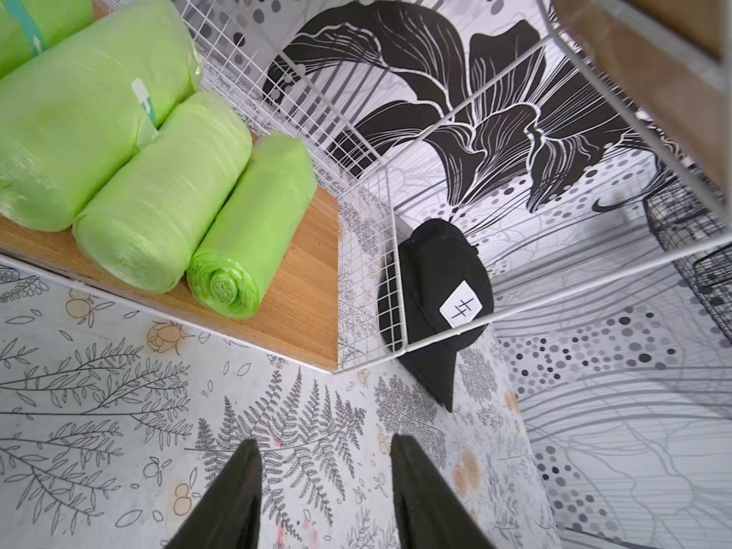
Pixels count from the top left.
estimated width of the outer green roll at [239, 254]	4.9 cm
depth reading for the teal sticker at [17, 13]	13.9 cm
